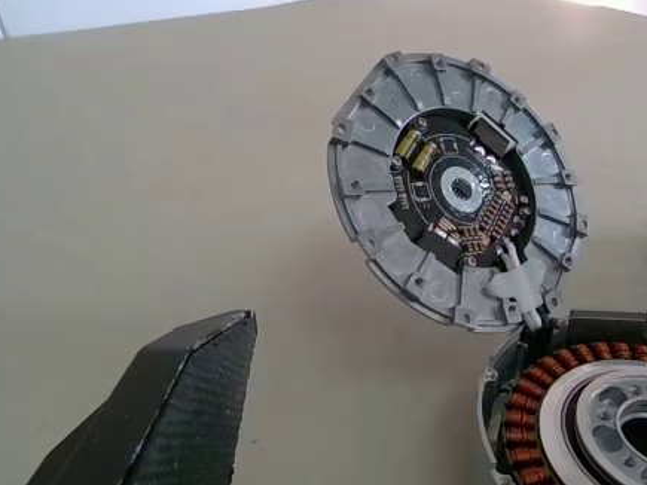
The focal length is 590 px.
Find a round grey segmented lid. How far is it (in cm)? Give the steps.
Pixel: (454, 182)
Endpoints: (349, 100), (561, 283)
Apparent size = √((561 - 349)² + (283 - 100)²) = 280 px
True size ≈ 7.8 cm
Depth = focal length · true size / apparent size = 590 · 7.8 / 280 = 16.4 cm
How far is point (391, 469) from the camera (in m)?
0.151
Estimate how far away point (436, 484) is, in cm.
14.8
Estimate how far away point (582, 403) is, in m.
0.139
